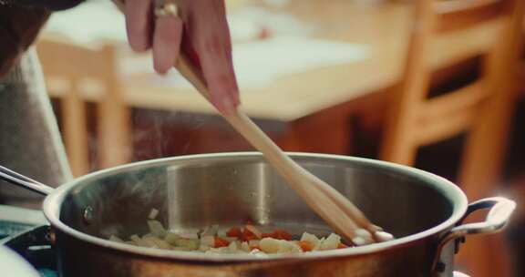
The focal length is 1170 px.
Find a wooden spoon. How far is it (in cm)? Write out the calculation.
Pixel: (297, 173)
Opposite edges: (177, 64), (381, 241)
Size in the image = sqrt((381 - 177)^2 + (241 - 64)^2) = 270 px
True size ≈ 18.4 cm
Distance = focal length * true size / size in the image = 1170 * 18.4 / 270 = 79.7 cm
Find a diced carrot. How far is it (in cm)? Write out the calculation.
Pixel: (278, 235)
Opposite edges: (262, 234), (291, 236)
Size in the image = sqrt((291 - 262)^2 + (236 - 234)^2) = 29 px
True size ≈ 2.1 cm
Distance = focal length * true size / size in the image = 1170 * 2.1 / 29 = 84.7 cm
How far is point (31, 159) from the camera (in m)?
1.16
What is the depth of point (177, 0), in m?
0.77
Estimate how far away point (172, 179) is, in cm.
87.6
